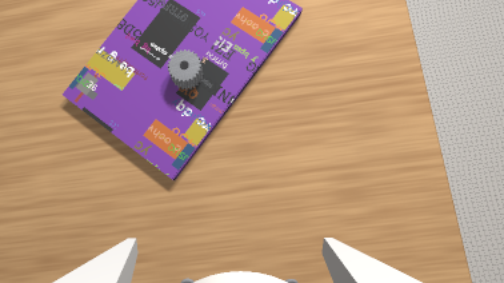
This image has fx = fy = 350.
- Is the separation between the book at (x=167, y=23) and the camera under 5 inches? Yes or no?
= No.
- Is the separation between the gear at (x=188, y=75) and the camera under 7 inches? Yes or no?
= No.
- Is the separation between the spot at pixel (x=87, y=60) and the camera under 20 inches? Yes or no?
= Yes.
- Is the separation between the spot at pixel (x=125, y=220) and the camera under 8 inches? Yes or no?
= No.
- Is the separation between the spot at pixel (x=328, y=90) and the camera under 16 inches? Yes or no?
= Yes.
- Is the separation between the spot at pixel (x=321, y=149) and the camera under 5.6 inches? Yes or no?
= No.
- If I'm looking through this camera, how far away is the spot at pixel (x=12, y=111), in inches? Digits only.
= 11.3
